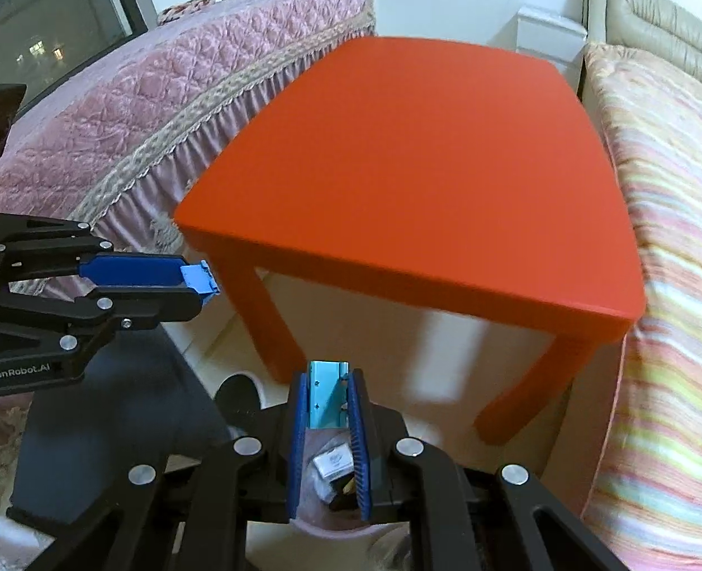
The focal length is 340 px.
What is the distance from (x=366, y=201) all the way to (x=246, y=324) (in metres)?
0.318

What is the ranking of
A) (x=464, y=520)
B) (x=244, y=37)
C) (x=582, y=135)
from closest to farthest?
(x=464, y=520), (x=582, y=135), (x=244, y=37)

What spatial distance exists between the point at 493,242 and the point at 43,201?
0.507 meters

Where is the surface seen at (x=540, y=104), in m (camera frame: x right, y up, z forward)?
(0.315, 0.295, 0.446)

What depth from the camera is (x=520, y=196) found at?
32.0 cm

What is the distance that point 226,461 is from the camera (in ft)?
0.226

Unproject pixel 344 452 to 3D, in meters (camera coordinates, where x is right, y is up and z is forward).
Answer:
(-0.007, -0.296, 0.561)

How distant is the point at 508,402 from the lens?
19.39 inches

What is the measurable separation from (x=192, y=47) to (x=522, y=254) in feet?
1.702

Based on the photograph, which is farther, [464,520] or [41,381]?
[41,381]

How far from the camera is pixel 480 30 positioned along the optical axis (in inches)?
59.67

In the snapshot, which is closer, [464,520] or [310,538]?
[464,520]

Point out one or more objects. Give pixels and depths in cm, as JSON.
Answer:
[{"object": "pink bin", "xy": [330, 531], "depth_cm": 37.6}, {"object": "flat teal packet", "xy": [327, 393], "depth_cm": 11.9}]

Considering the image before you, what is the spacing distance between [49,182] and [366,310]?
0.682 m

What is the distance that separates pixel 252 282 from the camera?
478mm

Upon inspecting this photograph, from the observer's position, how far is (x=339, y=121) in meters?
0.438

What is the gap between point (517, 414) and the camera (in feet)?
1.562

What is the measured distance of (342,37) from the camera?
26.93 inches
